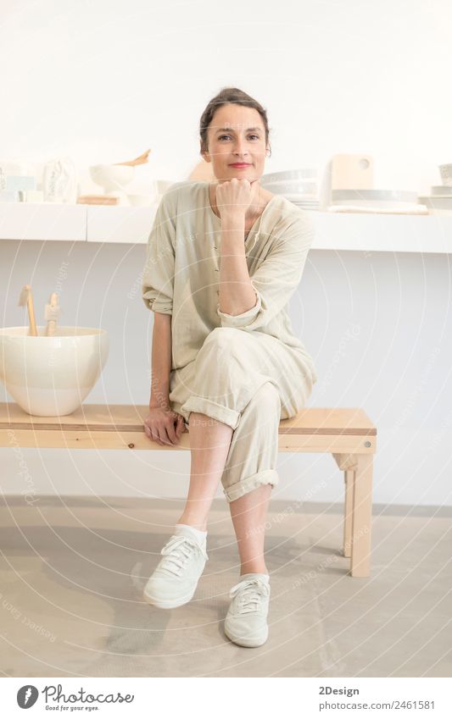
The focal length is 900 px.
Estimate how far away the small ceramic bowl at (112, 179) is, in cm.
188.7
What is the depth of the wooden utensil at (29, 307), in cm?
172.9
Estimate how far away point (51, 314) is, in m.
1.724
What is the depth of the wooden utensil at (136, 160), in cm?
194.0
